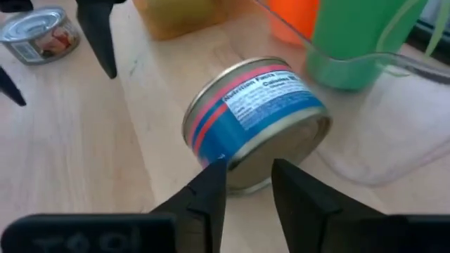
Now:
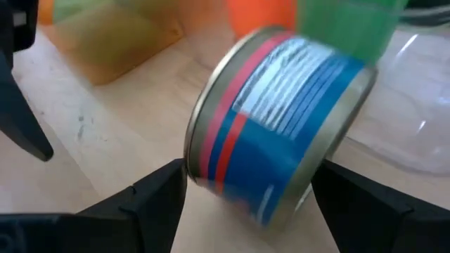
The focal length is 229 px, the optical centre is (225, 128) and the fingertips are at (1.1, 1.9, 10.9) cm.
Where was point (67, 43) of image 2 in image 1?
[142, 4]
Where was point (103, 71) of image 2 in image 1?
[160, 31]
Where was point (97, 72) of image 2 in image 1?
[156, 31]
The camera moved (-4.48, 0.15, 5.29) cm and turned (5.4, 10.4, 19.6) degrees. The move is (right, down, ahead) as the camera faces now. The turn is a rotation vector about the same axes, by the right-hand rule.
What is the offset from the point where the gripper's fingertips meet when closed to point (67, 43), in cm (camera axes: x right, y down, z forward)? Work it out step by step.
Same point in image 1: (142, 4)
Lens distortion: small
With the camera's turn undone = (142, 4) rotated by (-5.4, -10.4, -19.6) degrees = (59, 63)
Disparity in y = 63 - 43 = 20 px
Pixels from centre = 63 - 128 = -65 px
Depth = (focal length * move down - pixels from centre * move ahead) / disparity = (229 * 0.15 - (-65) * 5.29) / 20 = (34.35 - (-343.85)) / 20 = 378.2 / 20 = 18.9 cm
Right of the camera ~ -13.2 cm
Down from the camera ~ -7.1 cm
Offset = (right, down, depth) - fingertips = (-13.2, -7.1, 18.9) - (1.1, 1.9, 10.9) = (-14.3, -9.0, 8.0) cm
Between the fingers? no
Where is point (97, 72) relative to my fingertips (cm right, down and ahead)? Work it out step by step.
Same point in image 1: (156, 31)
Lens distortion: small
With the camera's turn undone = (156, 31) rotated by (-5.4, -10.4, -19.6) degrees = (84, 85)
Disparity in x = 84 - 97 = -13 px
Pixels from centre = 84 - 225 = -141 px
Depth = (focal length * move right - pixels from centre * move ahead) / disparity = (229 * (-4.48) - (-141) * 5.29) / (-13) = (-1025.92 - (-745.89)) / (-13) = -280.03 / (-13) = 21.5 cm
Right of the camera ~ -12.2 cm
Down from the camera ~ -5.3 cm
Offset = (right, down, depth) - fingertips = (-12.2, -5.3, 21.5) - (1.1, 1.9, 10.9) = (-13.3, -7.2, 10.6) cm
Between the fingers? no
